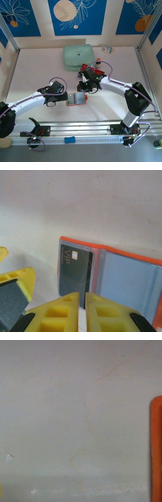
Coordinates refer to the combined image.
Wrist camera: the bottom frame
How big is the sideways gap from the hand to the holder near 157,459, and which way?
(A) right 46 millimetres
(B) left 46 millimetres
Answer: A
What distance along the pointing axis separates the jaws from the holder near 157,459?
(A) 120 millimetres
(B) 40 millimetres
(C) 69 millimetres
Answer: B
